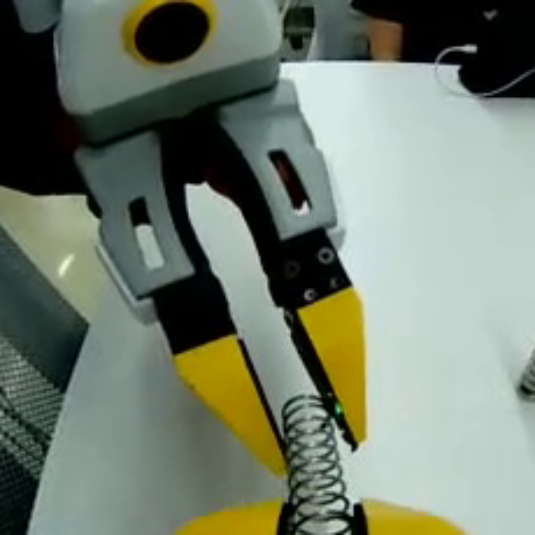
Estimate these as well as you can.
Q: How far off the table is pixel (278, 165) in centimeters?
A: About 12.7 cm.
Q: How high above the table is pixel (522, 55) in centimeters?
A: About 5.9 cm.
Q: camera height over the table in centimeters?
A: About 20.8 cm.
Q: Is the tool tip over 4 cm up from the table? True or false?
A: True.
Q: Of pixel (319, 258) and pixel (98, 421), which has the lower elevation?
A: Pixel (98, 421).
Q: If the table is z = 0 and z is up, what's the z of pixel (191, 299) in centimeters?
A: About 10.6 cm.
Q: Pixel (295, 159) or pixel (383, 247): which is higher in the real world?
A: Pixel (295, 159).
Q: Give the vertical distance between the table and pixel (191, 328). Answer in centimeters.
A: About 10.0 cm.
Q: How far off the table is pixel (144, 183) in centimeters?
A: About 12.9 cm.
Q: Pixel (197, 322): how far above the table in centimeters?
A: About 10.1 cm.
